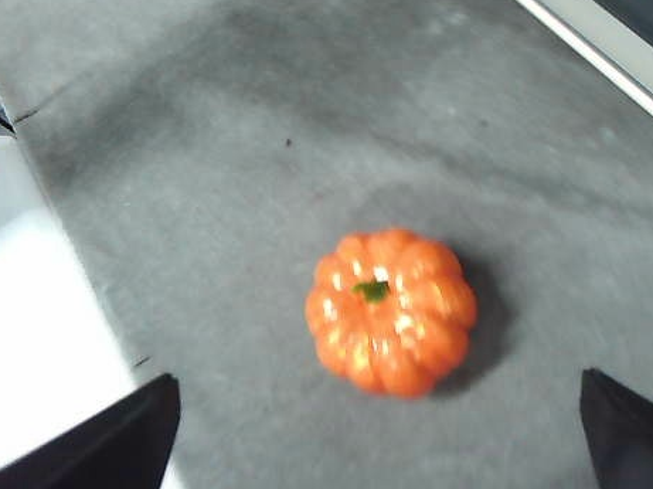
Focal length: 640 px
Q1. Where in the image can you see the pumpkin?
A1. column 390, row 312

